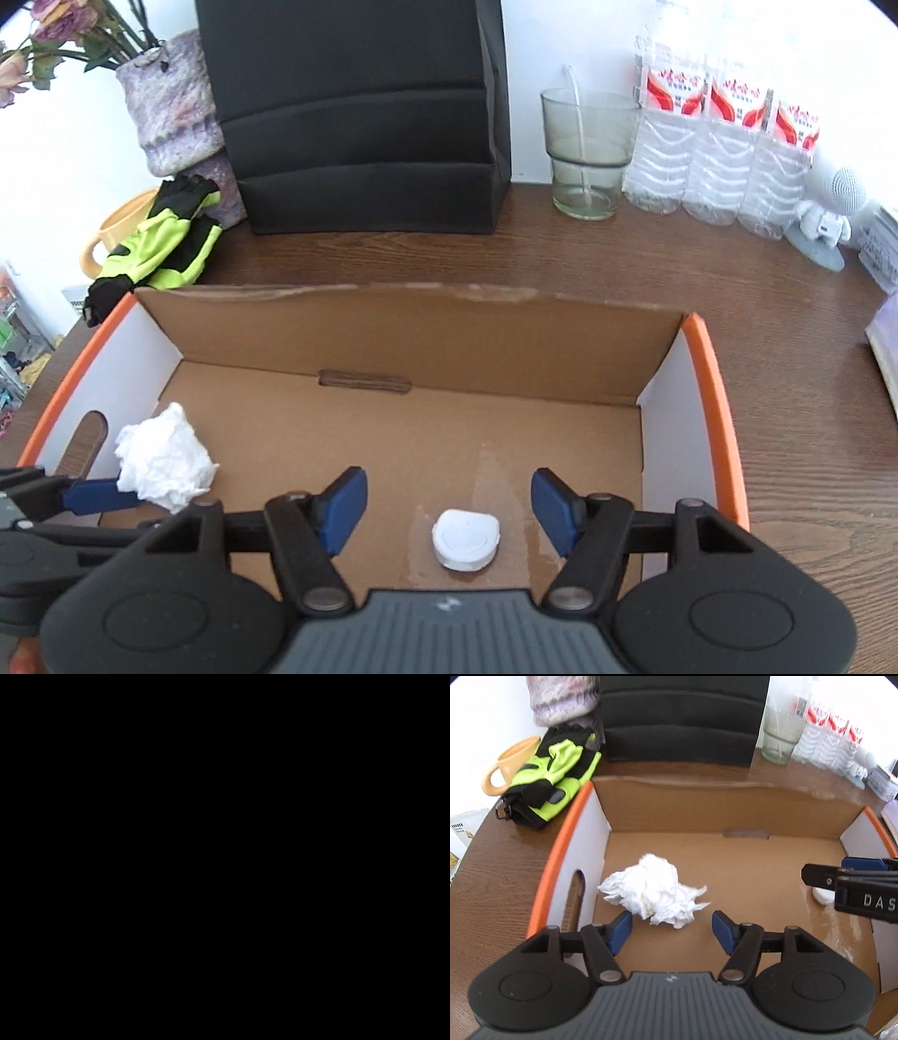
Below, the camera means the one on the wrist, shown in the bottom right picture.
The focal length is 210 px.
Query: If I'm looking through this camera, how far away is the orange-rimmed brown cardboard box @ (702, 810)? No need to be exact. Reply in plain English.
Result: Somewhere near 20 cm.
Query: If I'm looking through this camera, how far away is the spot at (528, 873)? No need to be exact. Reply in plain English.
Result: Somewhere near 20 cm.
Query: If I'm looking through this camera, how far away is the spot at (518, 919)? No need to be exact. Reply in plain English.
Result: Somewhere near 17 cm.
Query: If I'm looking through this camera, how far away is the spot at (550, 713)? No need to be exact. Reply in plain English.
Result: Somewhere near 23 cm.
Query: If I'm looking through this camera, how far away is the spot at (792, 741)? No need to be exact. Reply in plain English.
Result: Somewhere near 31 cm.
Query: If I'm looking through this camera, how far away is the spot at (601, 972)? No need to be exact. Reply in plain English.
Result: Somewhere near 6 cm.
